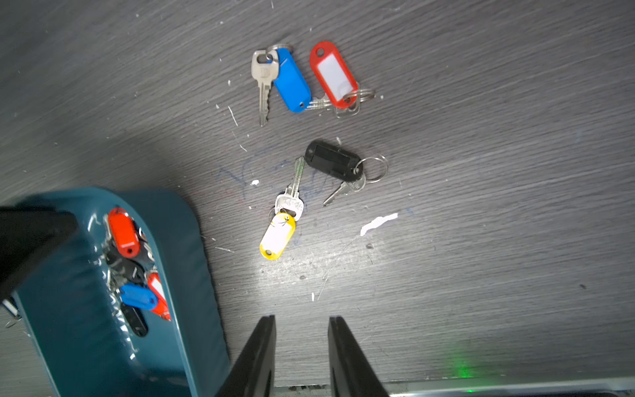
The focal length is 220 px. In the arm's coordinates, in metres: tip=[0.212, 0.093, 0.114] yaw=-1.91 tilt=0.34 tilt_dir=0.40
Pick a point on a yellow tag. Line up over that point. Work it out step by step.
Yellow tag: pixel (281, 229)
Where the gripper would land: (337, 234)
Offset right in the picture ≈ -0.050 m
Offset up in the picture ≈ 0.003 m
Picture right, in the arm's axes = (cos(yaw), sin(yaw)) = (cos(-1.91), sin(-1.91)) = (-0.333, -0.943)
Picture up, in the arm's axes = (-sin(yaw), cos(yaw)) = (0.943, -0.333)
Move = offset right × picture right + offset up × picture up = -0.050 × (-0.333, -0.943) + 0.003 × (0.943, -0.333) = (0.019, 0.046) m
Target = tip + move = (0.212, 0.093) + (0.019, 0.046) = (0.231, 0.139) m
Length of the move = √(0.019² + 0.046²) = 0.050 m
Lined up already (within 0.02 m)? 0.050 ≥ 0.02, so no
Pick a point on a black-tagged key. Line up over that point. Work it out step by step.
Black-tagged key: pixel (327, 157)
Where the gripper would land: (337, 234)
Offset right in the picture ≈ -0.009 m
Offset up in the picture ≈ 0.062 m
Picture right, in the arm's axes = (cos(yaw), sin(yaw)) = (cos(-1.91), sin(-1.91)) = (-0.333, -0.943)
Picture up, in the arm's axes = (-sin(yaw), cos(yaw)) = (0.943, -0.333)
Move = offset right × picture right + offset up × picture up = -0.009 × (-0.333, -0.943) + 0.062 × (0.943, -0.333) = (0.061, -0.012) m
Target = tip + move = (0.212, 0.093) + (0.061, -0.012) = (0.273, 0.081) m
Length of the move = √(0.061² + (-0.012)²) = 0.062 m
Lined up already (within 0.02 m)? 0.062 ≥ 0.02, so no
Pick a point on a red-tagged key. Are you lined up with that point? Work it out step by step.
Red-tagged key: pixel (336, 79)
Where the gripper would land: (337, 234)
Offset right in the picture ≈ -0.004 m
Offset up in the picture ≈ 0.116 m
Picture right, in the arm's axes = (cos(yaw), sin(yaw)) = (cos(-1.91), sin(-1.91)) = (-0.333, -0.943)
Picture up, in the arm's axes = (-sin(yaw), cos(yaw)) = (0.943, -0.333)
Move = offset right × picture right + offset up × picture up = -0.004 × (-0.333, -0.943) + 0.116 × (0.943, -0.333) = (0.111, -0.035) m
Target = tip + move = (0.212, 0.093) + (0.111, -0.035) = (0.323, 0.058) m
Length of the move = √(0.111² + (-0.035)²) = 0.116 m
Lined up (within 0.02 m)? 0.116 ≥ 0.02, so no
